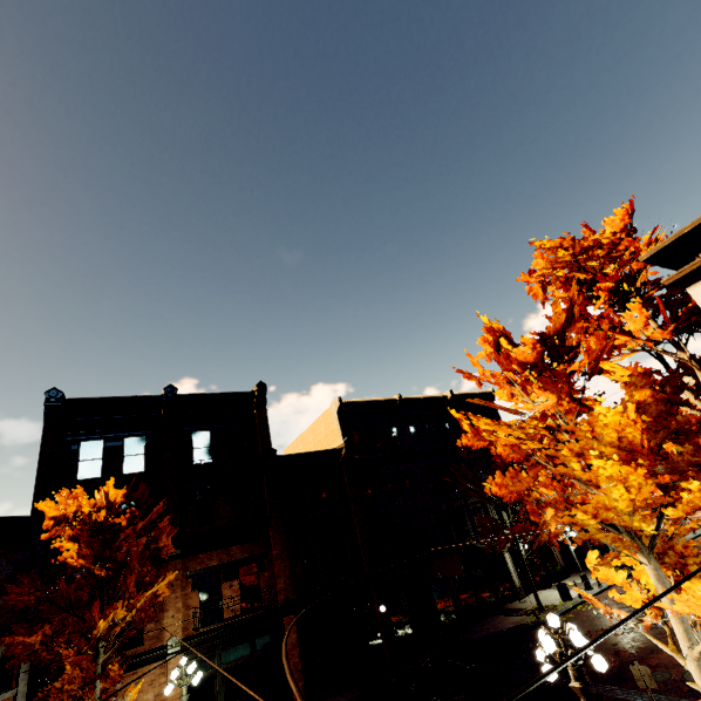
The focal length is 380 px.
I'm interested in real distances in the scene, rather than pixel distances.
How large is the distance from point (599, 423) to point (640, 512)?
1.83m

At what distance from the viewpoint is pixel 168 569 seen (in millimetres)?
17072

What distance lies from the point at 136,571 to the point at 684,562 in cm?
1640

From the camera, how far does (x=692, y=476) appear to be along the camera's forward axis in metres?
13.8

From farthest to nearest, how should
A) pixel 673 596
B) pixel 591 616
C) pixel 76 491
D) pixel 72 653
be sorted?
1. pixel 591 616
2. pixel 76 491
3. pixel 72 653
4. pixel 673 596

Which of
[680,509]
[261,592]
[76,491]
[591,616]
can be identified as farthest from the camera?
[591,616]

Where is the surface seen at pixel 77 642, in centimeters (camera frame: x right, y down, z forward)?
(-992, 1064, 1395)

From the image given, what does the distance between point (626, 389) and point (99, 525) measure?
15841 millimetres

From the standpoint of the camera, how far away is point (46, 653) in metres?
12.4

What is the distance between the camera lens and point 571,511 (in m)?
8.29

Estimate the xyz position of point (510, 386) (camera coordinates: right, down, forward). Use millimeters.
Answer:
(4317, 957, 10135)

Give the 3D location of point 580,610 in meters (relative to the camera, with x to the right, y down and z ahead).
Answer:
(12.24, 13.77, 20.28)

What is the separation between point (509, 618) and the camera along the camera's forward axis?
70.9 feet

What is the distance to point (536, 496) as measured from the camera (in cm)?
839

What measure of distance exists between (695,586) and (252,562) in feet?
56.1

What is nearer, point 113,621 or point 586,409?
point 586,409

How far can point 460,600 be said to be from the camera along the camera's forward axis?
908 inches

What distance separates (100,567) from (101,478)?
5.59m

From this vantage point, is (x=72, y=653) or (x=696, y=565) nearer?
(x=696, y=565)

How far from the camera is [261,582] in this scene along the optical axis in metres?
18.7

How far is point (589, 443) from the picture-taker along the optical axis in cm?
778

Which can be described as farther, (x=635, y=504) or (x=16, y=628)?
(x=16, y=628)

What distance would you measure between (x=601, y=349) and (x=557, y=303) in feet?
9.63
